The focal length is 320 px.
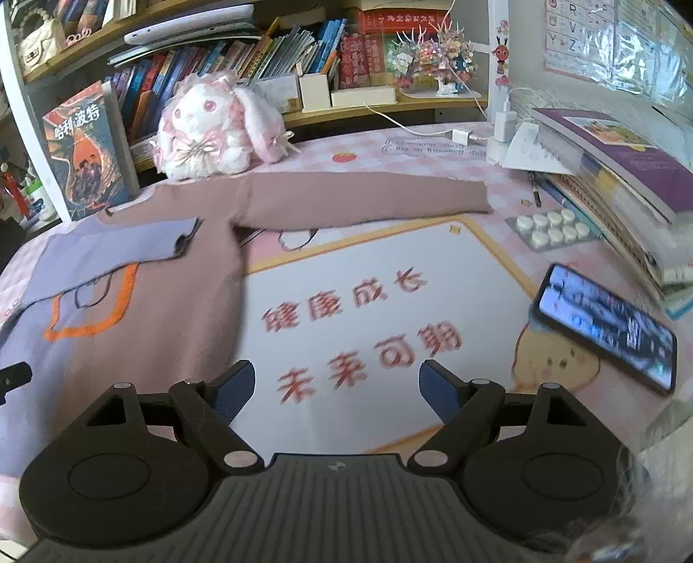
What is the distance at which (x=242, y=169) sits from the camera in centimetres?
45.1

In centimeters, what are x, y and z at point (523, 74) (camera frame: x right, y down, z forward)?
(57.6, -65.1, 69.8)

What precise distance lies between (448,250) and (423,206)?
70mm

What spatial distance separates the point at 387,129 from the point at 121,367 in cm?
54.4

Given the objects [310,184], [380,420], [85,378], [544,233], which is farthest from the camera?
[310,184]

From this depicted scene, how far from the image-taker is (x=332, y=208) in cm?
34.6

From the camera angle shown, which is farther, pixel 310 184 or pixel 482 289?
pixel 310 184

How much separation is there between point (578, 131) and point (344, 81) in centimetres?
43.6

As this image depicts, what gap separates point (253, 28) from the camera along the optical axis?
0.406m

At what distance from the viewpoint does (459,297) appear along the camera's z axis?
245 millimetres

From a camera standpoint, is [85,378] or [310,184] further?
[310,184]

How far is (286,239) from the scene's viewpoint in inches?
12.68

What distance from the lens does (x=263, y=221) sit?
1.106 feet

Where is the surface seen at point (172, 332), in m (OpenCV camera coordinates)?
(-0.134, 0.037, 0.242)

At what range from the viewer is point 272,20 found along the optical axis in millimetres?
456

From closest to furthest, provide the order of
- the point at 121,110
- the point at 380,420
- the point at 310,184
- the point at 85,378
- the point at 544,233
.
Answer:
the point at 380,420
the point at 85,378
the point at 544,233
the point at 310,184
the point at 121,110

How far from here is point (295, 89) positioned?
1.691ft

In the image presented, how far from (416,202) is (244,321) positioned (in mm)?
219

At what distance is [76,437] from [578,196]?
462 millimetres

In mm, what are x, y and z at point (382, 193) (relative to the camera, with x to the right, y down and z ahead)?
(55, -109, 358)

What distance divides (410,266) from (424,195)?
0.390 ft

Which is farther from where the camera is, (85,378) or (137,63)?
(137,63)

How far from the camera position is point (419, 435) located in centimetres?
17.4
